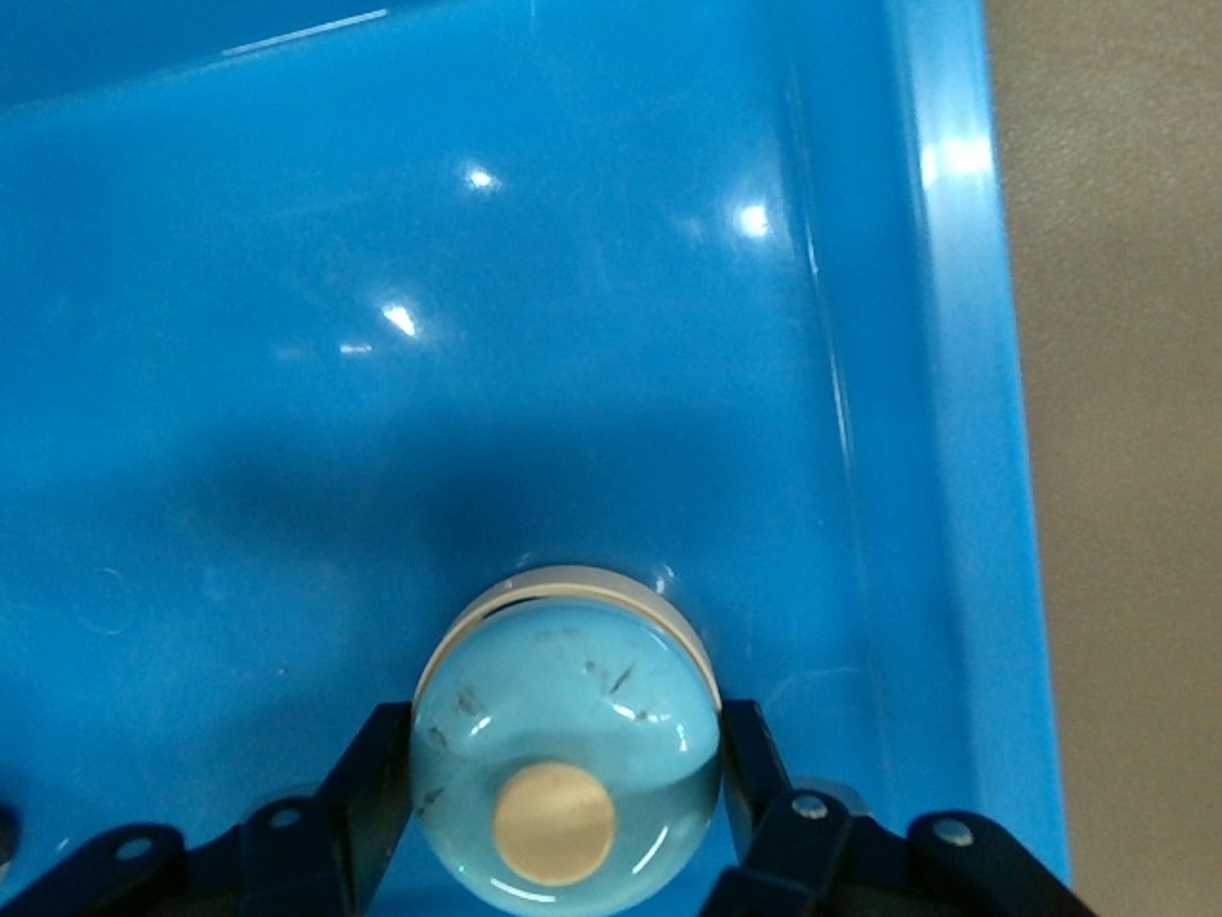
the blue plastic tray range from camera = 0.155m.
